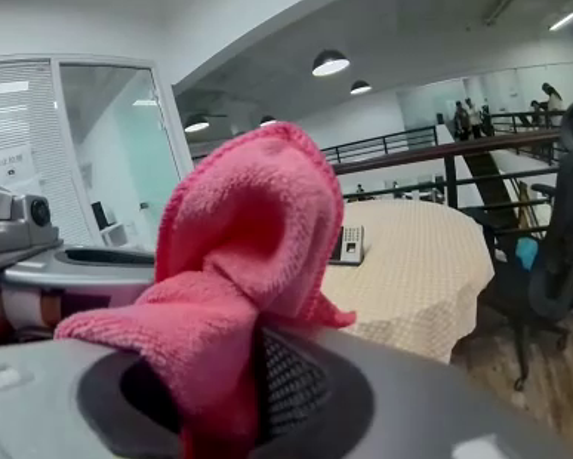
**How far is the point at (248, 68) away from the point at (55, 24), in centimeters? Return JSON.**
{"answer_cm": 513.4}

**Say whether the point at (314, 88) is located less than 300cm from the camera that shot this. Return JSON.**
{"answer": false}

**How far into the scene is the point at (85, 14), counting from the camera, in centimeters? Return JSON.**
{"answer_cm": 96.9}

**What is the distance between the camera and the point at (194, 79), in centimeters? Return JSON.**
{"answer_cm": 203.1}

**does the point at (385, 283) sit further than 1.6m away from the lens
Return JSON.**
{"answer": false}

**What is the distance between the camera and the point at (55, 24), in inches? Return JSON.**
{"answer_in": 30.4}

